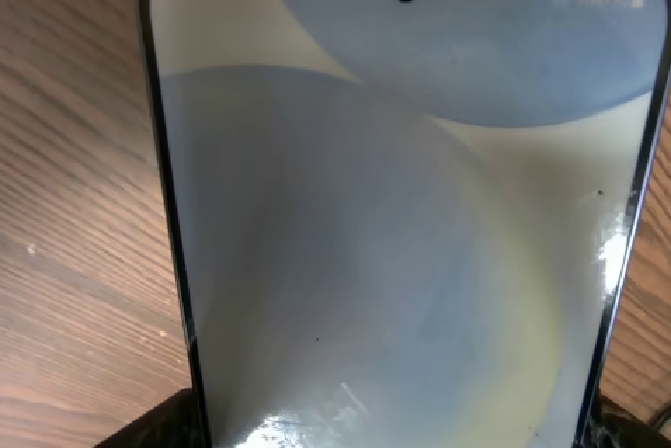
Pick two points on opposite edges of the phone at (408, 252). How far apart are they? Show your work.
True size ≈ 7.3 cm
Edges: (176, 252), (630, 252)
Size in pixels = 630 - 176 = 454 px
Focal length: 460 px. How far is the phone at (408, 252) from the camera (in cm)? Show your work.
Distance from the camera = focal length * true size / size in pixels = 460 * 7.3 / 454 = 7.4 cm
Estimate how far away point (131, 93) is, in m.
0.154
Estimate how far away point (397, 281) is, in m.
0.073
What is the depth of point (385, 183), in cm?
6.8
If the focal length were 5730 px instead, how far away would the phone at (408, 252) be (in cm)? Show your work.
Distance from the camera = focal length * true size / size in pixels = 5730 * 7.3 / 454 = 92.1 cm
